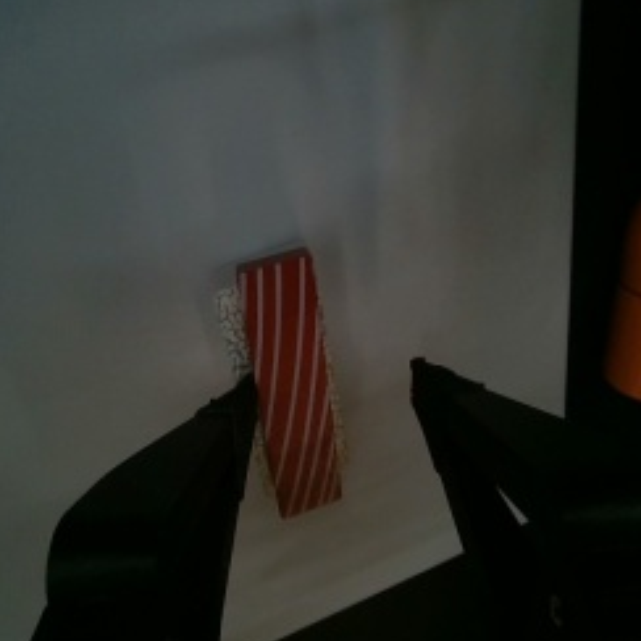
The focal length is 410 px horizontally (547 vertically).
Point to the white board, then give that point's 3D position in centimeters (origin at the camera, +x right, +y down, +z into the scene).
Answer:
(148, 169), at (-5.5, -3.7, 13.3)

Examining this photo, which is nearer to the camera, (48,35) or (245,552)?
(48,35)

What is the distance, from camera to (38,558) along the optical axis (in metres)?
0.172

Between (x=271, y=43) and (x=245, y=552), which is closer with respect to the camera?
(x=271, y=43)

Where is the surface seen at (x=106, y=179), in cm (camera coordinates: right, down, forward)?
(-6.9, -3.4, 13.3)

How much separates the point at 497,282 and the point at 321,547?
0.388 ft

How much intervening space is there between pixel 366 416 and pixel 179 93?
0.113m

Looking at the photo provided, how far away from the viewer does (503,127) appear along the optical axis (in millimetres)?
144

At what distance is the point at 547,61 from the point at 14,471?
0.226 m

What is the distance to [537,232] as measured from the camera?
15.7cm

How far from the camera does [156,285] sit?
0.475 ft

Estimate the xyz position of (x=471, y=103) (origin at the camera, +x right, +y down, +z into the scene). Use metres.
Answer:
(0.052, -0.056, 0.140)

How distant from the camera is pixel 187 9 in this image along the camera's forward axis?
12.1cm

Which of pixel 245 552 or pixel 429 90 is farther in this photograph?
pixel 245 552

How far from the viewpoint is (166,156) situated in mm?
133

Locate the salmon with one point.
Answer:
(287,379)

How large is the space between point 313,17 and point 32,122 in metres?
0.089

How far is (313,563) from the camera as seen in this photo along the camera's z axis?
0.193 metres

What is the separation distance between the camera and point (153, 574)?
6.9 cm
